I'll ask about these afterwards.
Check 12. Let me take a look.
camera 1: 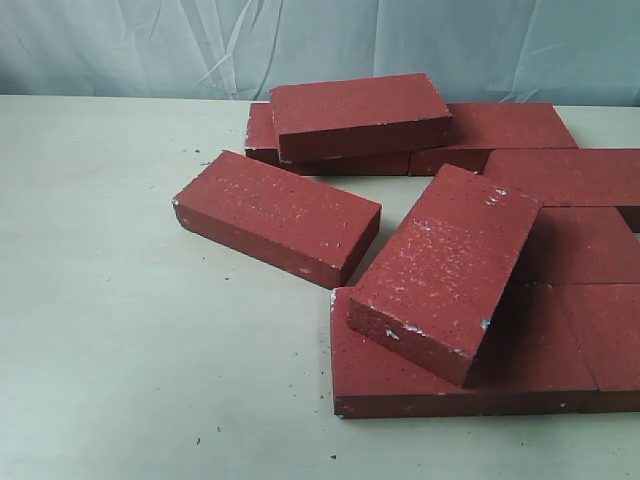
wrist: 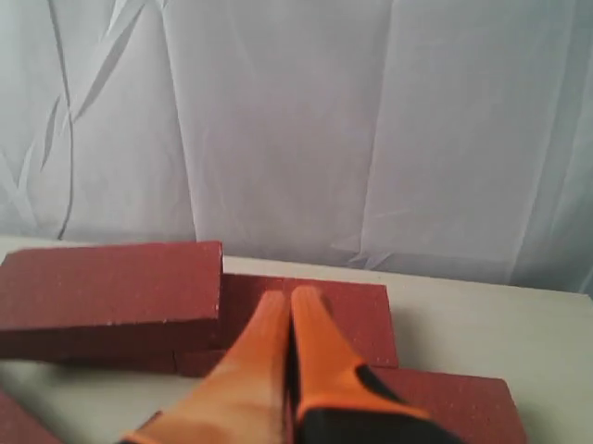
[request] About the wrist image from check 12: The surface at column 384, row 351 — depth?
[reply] The camera is separated from the surface at column 384, row 351 by 480 mm.
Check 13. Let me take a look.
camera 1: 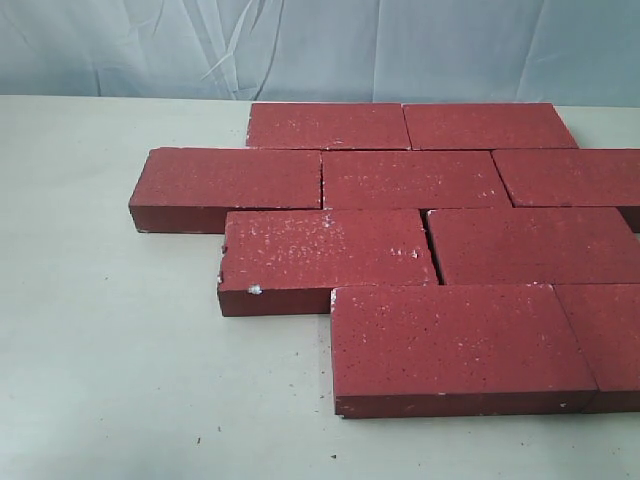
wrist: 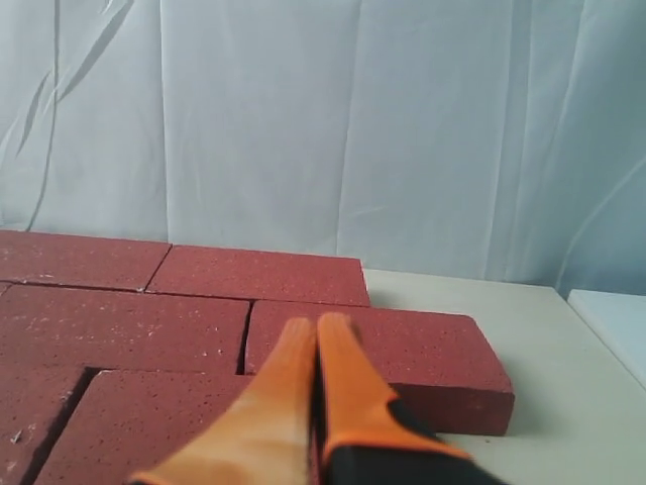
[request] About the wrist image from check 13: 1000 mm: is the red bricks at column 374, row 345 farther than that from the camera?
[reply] no
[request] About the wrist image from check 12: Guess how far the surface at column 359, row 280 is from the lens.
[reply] The surface at column 359, row 280 has a depth from the camera of 635 mm.
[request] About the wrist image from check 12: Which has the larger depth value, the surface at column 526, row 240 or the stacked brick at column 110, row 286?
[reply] Out of the surface at column 526, row 240 and the stacked brick at column 110, row 286, the one further from the camera is the surface at column 526, row 240.
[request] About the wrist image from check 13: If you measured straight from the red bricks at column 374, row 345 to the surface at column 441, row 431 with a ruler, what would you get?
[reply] Between the red bricks at column 374, row 345 and the surface at column 441, row 431, the distance is 91 mm.
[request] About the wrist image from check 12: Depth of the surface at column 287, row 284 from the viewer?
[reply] Relative to the camera, the surface at column 287, row 284 sits at a depth of 555 mm.
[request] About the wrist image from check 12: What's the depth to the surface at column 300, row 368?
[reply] The distance from the camera to the surface at column 300, row 368 is 87 mm.
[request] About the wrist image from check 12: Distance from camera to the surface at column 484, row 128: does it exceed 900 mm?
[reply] no
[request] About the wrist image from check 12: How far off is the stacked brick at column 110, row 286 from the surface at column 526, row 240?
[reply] The distance from the surface at column 526, row 240 to the stacked brick at column 110, row 286 is 516 mm.
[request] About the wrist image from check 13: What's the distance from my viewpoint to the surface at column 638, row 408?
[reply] Along the camera's viewing axis, the surface at column 638, row 408 is 491 mm out.
